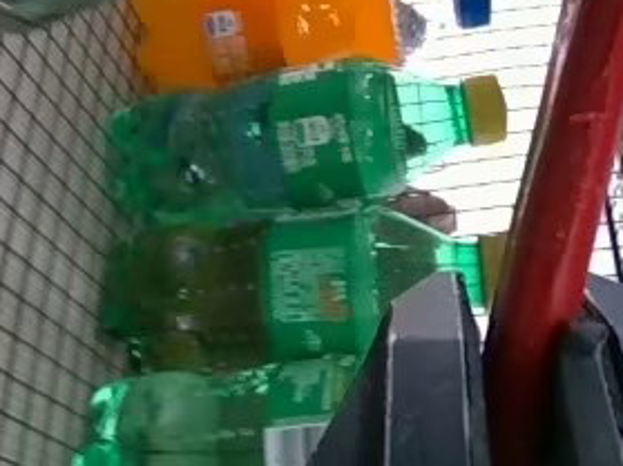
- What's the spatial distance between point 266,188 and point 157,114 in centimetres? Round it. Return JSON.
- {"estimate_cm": 6}
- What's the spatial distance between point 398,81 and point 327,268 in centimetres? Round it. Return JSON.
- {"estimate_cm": 9}
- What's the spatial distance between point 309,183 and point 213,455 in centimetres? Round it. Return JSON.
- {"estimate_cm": 11}
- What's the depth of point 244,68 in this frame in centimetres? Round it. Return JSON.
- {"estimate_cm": 41}
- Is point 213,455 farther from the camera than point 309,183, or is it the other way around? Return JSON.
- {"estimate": "point 309,183"}
